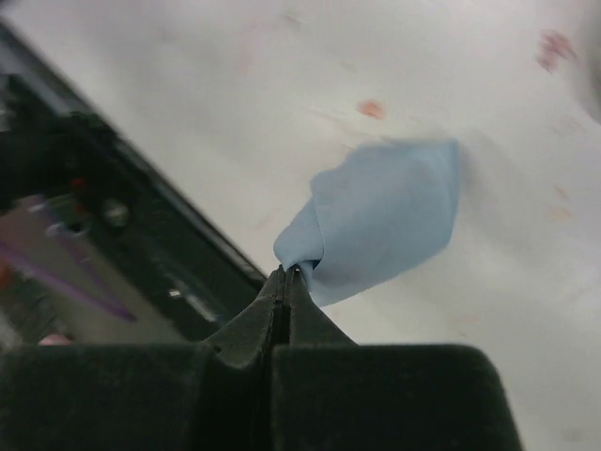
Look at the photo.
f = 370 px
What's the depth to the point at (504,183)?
20.1 cm.
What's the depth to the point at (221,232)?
32.5 cm.
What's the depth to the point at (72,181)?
37.9 cm.
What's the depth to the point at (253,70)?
25.4 cm.
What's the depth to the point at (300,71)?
23.7 cm.
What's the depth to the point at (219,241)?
33.1 cm.
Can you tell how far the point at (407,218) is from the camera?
It's about 20.0 cm away.
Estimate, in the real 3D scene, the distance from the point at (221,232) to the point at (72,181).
It's about 18.3 cm.
